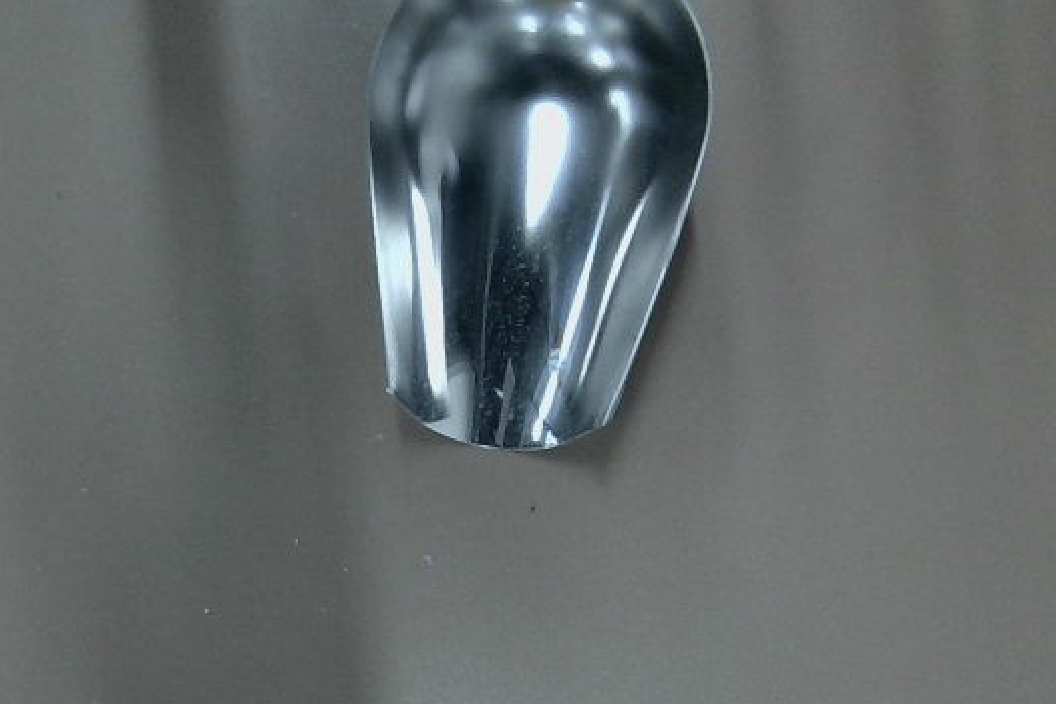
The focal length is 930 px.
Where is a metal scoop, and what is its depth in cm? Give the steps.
Position in the image: (542, 101)
Edges: (375, 212), (686, 212)
Span in the image = 686 - 375 = 311 px
Actual span: about 9.4 cm
Depth = focal length * actual span / span in the image = 930 * 9.4 / 311 = 28.1 cm
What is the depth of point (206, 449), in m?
0.305
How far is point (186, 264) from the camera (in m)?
0.304
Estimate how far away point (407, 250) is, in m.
0.284
